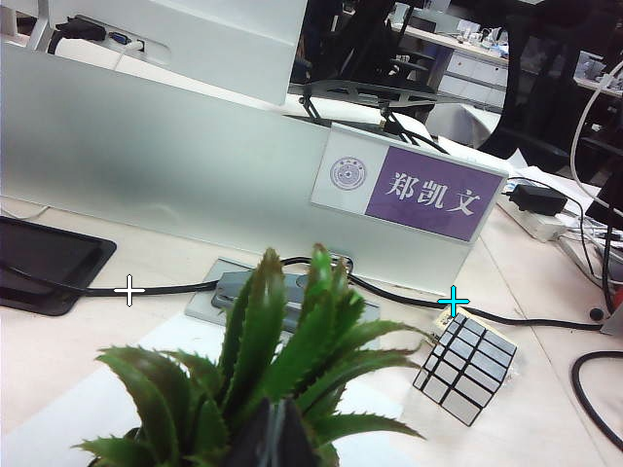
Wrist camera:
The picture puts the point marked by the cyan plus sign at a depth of 20.6 inches.
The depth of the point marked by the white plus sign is 15.8 inches.
